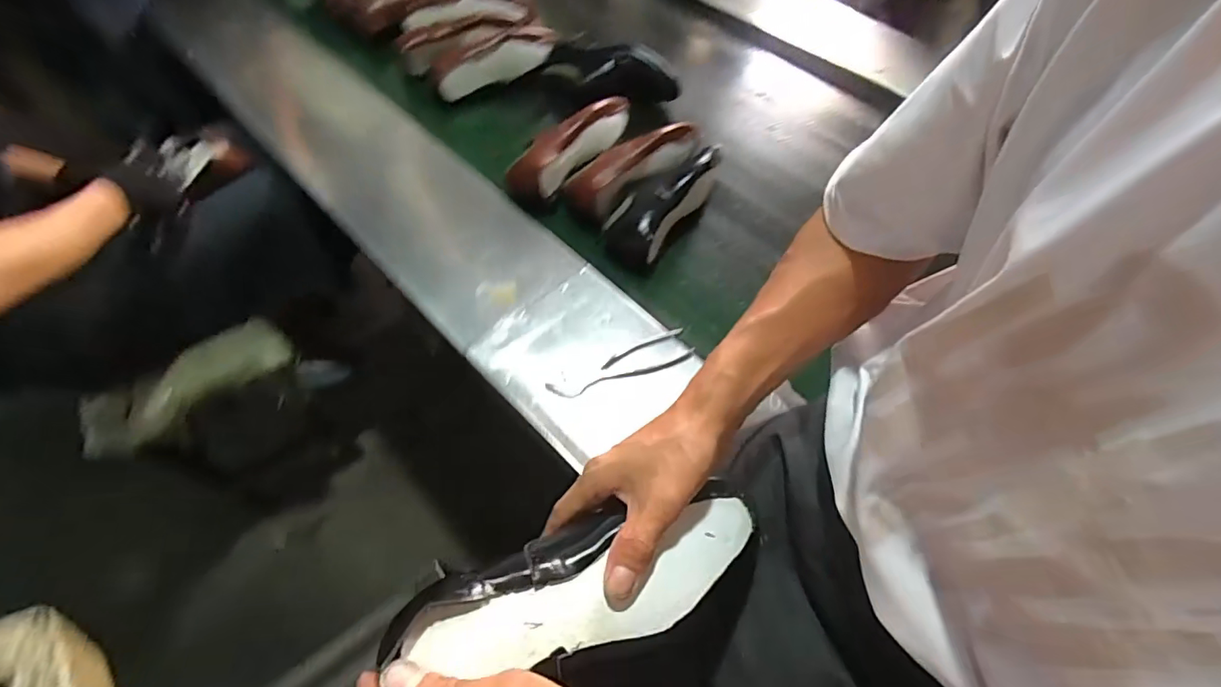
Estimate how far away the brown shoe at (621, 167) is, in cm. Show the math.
Edges: (573, 212), (690, 123)
True size across the line of sight ≈ 24.5 cm
Size in pixels = √((690 − 573)² + (212 − 123)²) = 147 px
Focal length ≈ 530 px
Depth = focal length × true size / size in pixels = 530 × 24.5 / 147 = 88.3 cm
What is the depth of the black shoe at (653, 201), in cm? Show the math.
Edges: (713, 145), (616, 262)
True size across the line of sight ≈ 24.5 cm
Size in pixels = √((713 − 616)² + (262 − 145)²) = 152 px
Depth = focal length × true size / size in pixels = 530 × 24.5 / 152 = 85.4 cm
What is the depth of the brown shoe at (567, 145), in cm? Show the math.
Edges: (513, 198), (624, 98)
True size across the line of sight ≈ 25.5 cm
Size in pixels = √((624 − 513)² + (198 − 98)²) = 149 px
Depth = focal length × true size / size in pixels = 530 × 25.5 / 149 = 90.7 cm
